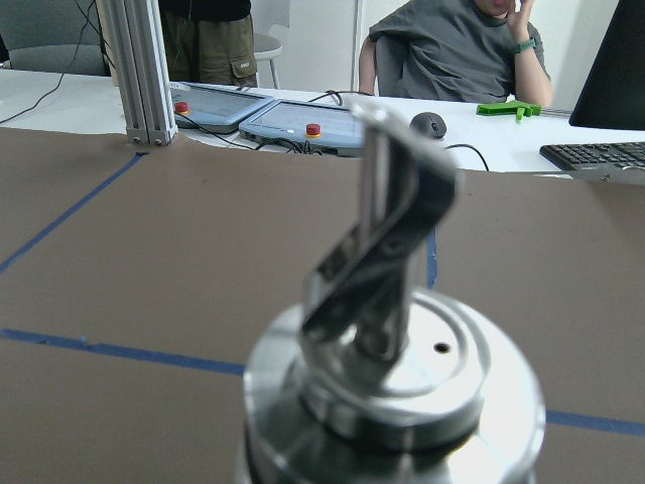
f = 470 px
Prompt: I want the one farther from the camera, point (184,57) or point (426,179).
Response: Point (184,57) is the farther one.

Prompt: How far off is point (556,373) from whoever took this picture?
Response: Somewhere near 34.5 centimetres.

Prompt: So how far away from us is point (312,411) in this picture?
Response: 14.1 centimetres.

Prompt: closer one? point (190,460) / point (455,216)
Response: It's point (190,460).

